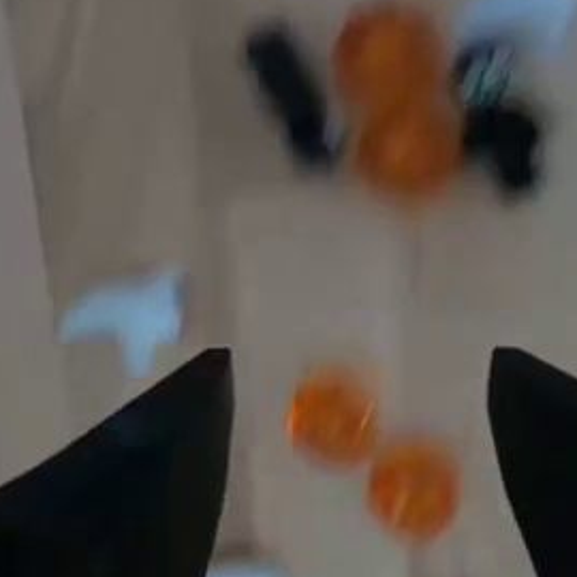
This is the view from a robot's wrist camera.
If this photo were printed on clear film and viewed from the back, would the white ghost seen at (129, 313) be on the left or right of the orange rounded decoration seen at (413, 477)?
right

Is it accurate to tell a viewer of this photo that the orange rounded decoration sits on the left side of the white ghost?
no

